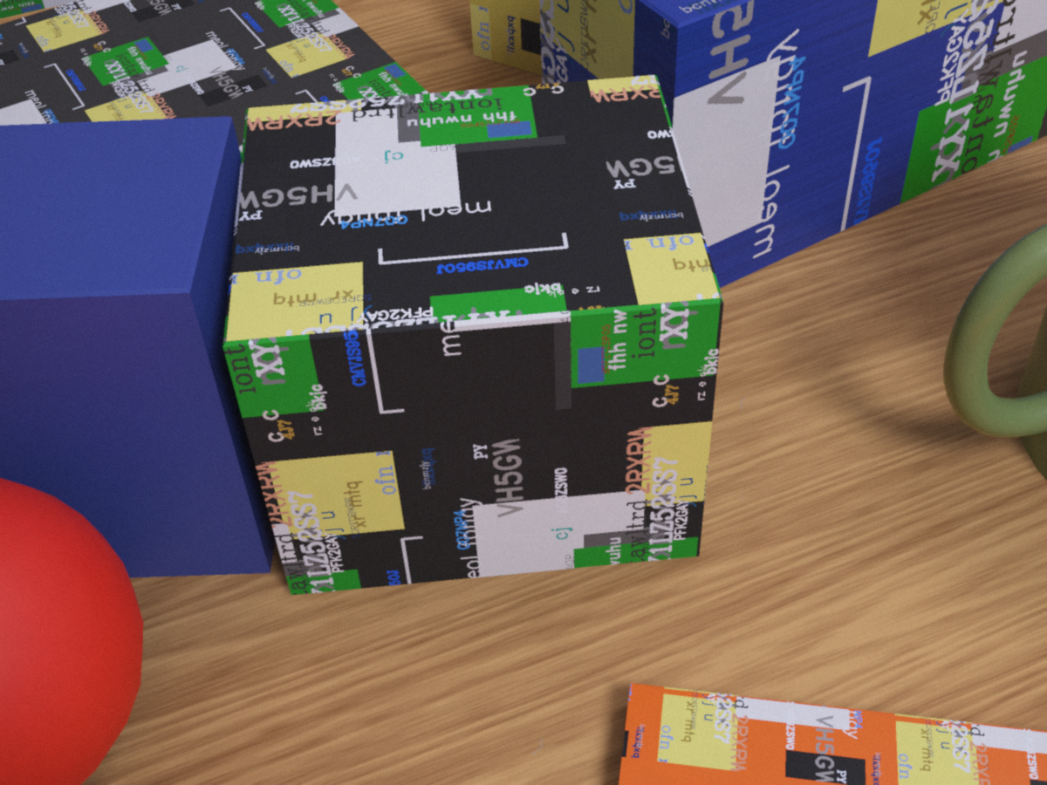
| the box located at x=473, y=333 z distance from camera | 275 mm. |
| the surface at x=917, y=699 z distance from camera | 307 mm. |
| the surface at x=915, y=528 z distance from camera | 342 mm. |
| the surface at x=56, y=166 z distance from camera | 301 mm. |
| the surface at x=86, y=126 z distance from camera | 312 mm. |
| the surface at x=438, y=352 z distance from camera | 278 mm. |
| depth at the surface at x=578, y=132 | 318 mm. |
